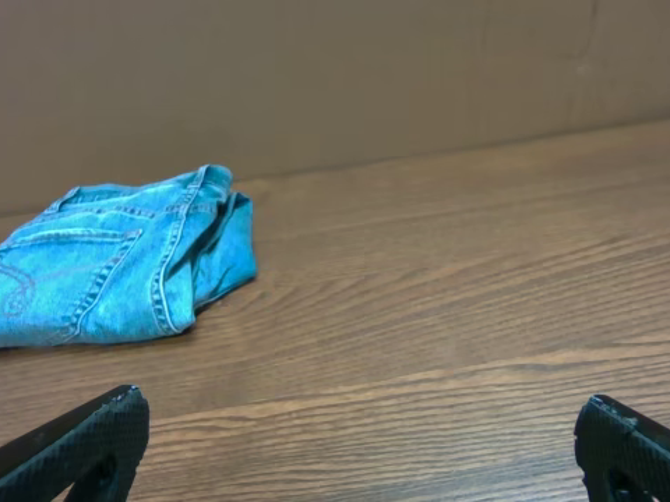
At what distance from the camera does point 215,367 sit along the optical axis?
340 mm

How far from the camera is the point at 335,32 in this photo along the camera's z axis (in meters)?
0.52

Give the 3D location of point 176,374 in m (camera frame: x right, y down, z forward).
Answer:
(-0.116, 0.091, 0.340)

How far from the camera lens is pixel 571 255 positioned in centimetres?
38.4

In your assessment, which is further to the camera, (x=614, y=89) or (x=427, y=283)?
(x=614, y=89)

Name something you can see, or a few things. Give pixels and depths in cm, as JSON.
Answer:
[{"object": "jeans", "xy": [92, 276], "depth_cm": 38.8}, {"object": "cardboard wall", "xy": [337, 70], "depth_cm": 54.5}]

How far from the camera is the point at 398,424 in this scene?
275mm

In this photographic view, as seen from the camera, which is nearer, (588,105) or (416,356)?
(416,356)

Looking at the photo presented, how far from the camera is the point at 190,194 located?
0.46 meters

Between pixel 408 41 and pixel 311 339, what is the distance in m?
0.38

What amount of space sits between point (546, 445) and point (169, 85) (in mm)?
530

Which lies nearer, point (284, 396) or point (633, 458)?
point (633, 458)

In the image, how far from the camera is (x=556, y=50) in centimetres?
54.5

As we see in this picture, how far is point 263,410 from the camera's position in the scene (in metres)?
0.30

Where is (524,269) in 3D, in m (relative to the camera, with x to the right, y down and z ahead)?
(0.163, 0.016, 0.380)

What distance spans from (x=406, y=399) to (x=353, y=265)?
0.518 feet

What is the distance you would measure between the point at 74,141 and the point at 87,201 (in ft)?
0.42

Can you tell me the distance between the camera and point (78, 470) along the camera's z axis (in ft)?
0.25
